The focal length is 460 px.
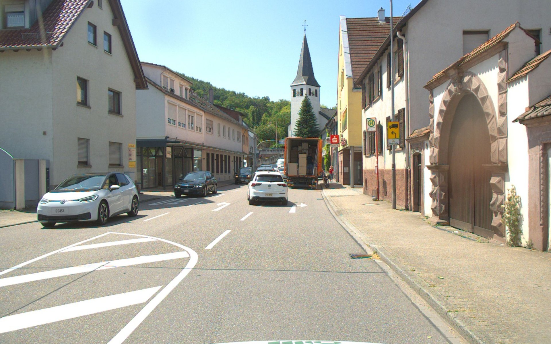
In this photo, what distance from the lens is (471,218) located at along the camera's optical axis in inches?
480

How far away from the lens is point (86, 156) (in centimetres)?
2396

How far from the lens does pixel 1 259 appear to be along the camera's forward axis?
8074mm

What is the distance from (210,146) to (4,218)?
31304 millimetres

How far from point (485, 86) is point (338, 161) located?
123 ft

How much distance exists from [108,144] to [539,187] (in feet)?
74.9

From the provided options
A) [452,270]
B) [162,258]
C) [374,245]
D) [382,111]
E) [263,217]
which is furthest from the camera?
[382,111]

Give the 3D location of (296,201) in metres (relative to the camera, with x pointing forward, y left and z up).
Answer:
(23.28, -0.85, -1.54)

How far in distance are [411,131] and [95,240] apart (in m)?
11.3

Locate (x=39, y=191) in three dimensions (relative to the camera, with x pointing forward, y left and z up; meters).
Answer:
(20.07, 10.41, -0.93)

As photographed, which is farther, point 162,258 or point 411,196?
point 411,196

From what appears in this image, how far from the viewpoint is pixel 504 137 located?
9.58 metres

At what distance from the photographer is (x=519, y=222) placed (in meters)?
8.86

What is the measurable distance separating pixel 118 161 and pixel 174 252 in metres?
20.6

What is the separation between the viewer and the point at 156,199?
88.3 ft

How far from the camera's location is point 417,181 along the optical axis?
54.1ft

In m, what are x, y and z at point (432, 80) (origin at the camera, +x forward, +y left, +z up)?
(14.10, -4.64, 2.57)

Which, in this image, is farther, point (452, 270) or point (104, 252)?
point (104, 252)

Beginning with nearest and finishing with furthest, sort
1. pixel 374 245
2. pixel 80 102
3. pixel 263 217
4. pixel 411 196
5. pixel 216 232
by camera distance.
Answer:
1. pixel 374 245
2. pixel 216 232
3. pixel 263 217
4. pixel 411 196
5. pixel 80 102

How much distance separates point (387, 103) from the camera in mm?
20829

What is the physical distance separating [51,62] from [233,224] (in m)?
13.1

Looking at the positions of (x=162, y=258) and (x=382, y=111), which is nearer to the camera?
(x=162, y=258)

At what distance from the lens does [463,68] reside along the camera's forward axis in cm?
1158
